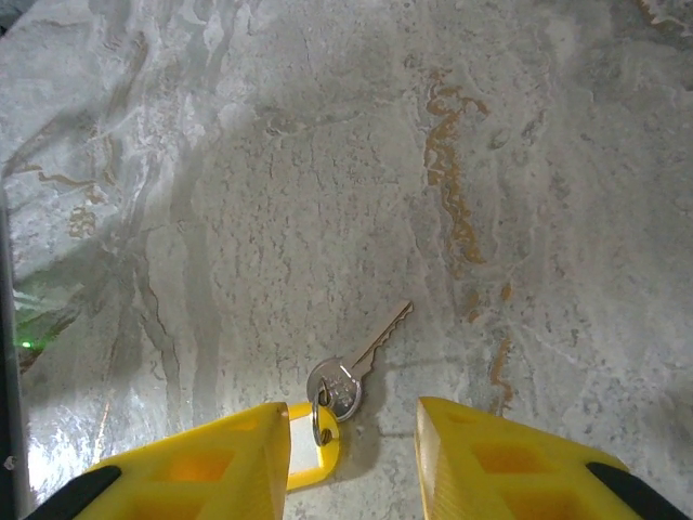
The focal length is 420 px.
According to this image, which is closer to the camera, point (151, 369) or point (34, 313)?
point (151, 369)

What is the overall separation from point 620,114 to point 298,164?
0.103 m

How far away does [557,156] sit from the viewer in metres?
0.119

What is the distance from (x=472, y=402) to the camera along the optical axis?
10.8 centimetres

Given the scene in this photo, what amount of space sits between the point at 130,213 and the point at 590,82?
18.6 centimetres

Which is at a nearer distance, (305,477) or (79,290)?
(305,477)

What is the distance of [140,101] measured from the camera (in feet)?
0.712

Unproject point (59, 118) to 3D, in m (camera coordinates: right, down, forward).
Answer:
(-0.171, -0.084, 0.248)

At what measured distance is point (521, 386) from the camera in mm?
105

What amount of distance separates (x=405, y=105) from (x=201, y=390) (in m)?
0.121

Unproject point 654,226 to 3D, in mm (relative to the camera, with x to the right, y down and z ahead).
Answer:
(76, -8, 103)

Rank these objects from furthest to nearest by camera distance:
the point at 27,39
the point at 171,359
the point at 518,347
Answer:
the point at 27,39
the point at 171,359
the point at 518,347

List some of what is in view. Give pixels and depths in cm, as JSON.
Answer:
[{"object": "yellow tag", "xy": [309, 446], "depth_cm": 12.2}, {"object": "key", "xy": [357, 369], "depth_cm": 12.4}]

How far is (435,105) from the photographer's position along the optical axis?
5.54 inches

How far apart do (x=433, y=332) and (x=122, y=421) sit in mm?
120

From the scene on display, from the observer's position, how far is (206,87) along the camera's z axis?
0.646 ft

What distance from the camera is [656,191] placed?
0.346ft

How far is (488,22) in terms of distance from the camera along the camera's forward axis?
0.466ft
